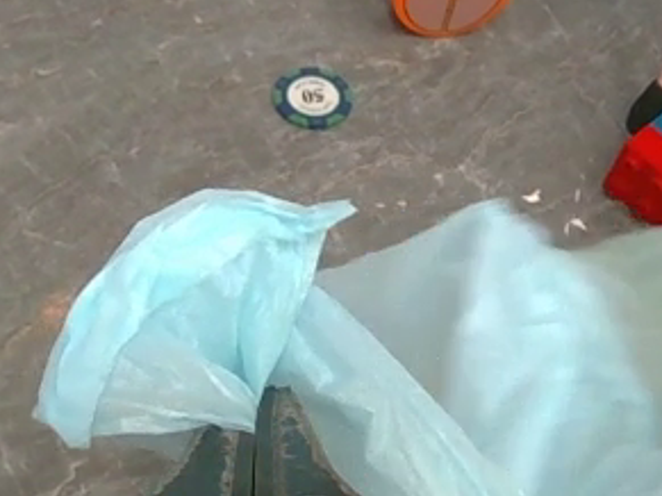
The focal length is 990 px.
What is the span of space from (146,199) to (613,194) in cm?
22.5

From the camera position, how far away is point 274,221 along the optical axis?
139 millimetres

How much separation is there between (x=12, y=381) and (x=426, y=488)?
28.8 centimetres

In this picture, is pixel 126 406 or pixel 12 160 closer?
pixel 126 406

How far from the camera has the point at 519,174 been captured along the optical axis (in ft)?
1.62

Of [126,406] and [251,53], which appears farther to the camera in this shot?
[251,53]

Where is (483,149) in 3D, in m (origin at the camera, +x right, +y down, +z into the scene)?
(0.075, -0.049, 0.499)

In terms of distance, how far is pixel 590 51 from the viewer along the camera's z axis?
549 mm

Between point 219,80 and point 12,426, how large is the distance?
0.21 metres

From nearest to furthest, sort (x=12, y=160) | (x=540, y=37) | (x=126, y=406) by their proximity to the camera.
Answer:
(x=126, y=406), (x=12, y=160), (x=540, y=37)

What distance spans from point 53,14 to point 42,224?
0.14 metres

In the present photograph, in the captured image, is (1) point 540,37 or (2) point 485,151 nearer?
(2) point 485,151

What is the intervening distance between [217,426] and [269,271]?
2.5 cm

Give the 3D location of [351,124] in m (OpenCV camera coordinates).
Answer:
(0.009, -0.061, 0.497)

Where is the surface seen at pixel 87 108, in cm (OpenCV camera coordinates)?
(-12.1, -6.9, 48.3)

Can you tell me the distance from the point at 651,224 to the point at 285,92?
0.19m

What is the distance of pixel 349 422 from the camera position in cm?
14.6

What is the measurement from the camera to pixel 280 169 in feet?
1.56

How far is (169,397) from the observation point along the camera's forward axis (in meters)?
0.13

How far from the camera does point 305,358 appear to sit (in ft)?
0.47

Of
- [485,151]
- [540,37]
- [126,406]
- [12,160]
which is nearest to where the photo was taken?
[126,406]

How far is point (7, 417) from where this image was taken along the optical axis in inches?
15.17

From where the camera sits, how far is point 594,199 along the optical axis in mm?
489
